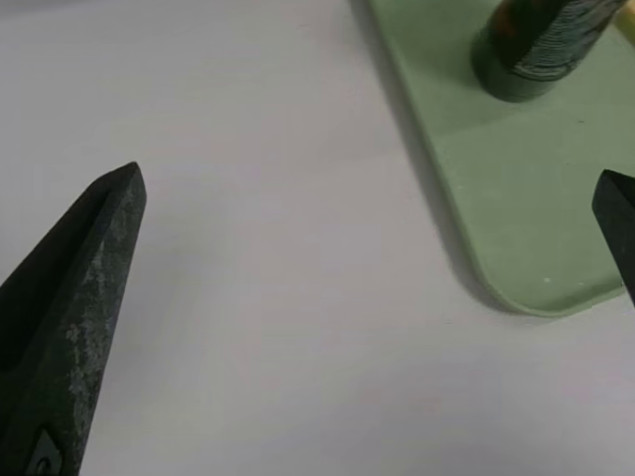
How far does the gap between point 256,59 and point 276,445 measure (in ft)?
0.602

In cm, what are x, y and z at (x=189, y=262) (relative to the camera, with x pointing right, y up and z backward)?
(-5.9, -1.1, -27.9)

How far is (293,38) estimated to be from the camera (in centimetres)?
30.5

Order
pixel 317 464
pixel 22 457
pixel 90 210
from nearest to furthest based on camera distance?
pixel 22 457 < pixel 90 210 < pixel 317 464

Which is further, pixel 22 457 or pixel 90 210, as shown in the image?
pixel 90 210

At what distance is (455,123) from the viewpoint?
0.304 meters

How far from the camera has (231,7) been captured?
0.305 m

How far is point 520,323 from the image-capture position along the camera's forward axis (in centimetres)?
29.2

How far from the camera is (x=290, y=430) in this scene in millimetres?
271

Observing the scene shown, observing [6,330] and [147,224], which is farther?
[147,224]

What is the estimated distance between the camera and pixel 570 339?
293mm

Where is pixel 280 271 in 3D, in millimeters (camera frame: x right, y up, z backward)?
(-17, -15, -283)

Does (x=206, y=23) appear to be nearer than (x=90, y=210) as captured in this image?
No

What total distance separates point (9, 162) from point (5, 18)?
75 mm

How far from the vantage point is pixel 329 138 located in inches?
11.71

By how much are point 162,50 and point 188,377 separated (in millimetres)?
158

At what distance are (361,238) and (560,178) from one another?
0.352ft

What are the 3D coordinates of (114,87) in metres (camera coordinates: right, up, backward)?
(-0.099, 0.073, -0.290)

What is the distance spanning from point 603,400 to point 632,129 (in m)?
0.140

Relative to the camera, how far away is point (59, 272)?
9.0 centimetres

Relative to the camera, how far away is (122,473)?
10.26 inches

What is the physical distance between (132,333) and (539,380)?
189mm

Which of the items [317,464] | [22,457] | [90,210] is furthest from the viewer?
[317,464]
